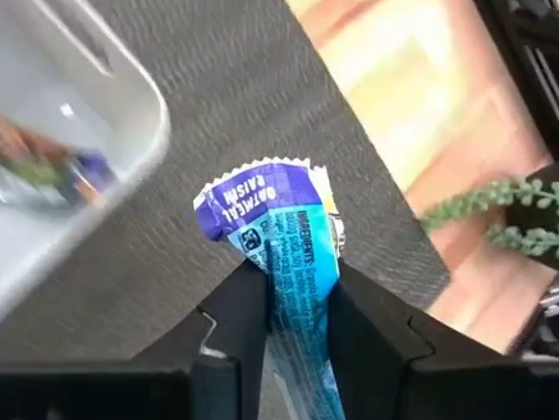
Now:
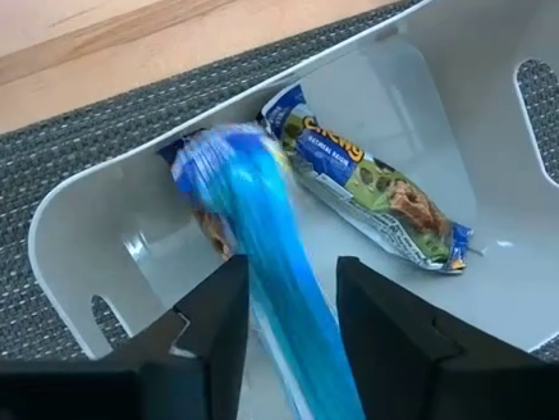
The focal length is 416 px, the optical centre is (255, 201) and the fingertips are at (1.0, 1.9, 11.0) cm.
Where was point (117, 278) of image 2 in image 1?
out of view
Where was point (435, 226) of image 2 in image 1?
[30, 149]
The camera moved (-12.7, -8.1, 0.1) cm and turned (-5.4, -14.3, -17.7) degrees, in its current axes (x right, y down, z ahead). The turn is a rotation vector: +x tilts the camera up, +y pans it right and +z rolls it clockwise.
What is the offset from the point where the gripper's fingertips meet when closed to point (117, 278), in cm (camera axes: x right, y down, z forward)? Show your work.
Match in image 1: out of view, so can't triangulate
Depth ≈ 17.7 cm
Right of the camera = (x - centre x) · depth / focal length = (117 - 255) · 17.7 / 416 = -5.9 cm
Down from the camera = (y - centre y) · depth / focal length = (278 - 201) · 17.7 / 416 = 3.3 cm
Offset = (right, down, depth) - fingertips = (-5.9, 3.3, 17.7) - (1.0, 1.9, 11.0) = (-6.9, 1.4, 6.7) cm
Between the fingers? no
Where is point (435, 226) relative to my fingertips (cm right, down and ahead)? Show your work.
Match in image 1: (30, 149)
Lens distortion: small
Corrected for the turn = (30, 149) rotated by (5.4, 14.3, 17.7) degrees = (175, 69)
Shift in x = 175 - 435 = -260 px
Pixels from centre = 175 - 255 = -80 px
Depth = (focal length · move right - pixels from centre · move ahead) / shift = (416 · (-12.7) - (-80) · 0.1) / (-260) = (-5283.2 - (-8)) / (-260) = -5275.2 / (-260) = 20.3 cm
Right of the camera = (x - centre x) · depth / focal length = (435 - 255) · 20.3 / 416 = 8.8 cm
Down from the camera = (y - centre y) · depth / focal length = (226 - 201) · 20.3 / 416 = 1.2 cm
Offset = (right, down, depth) - fingertips = (8.8, 1.2, 20.3) - (1.0, 1.9, 11.0) = (7.8, -0.7, 9.3) cm
Between the fingers? no
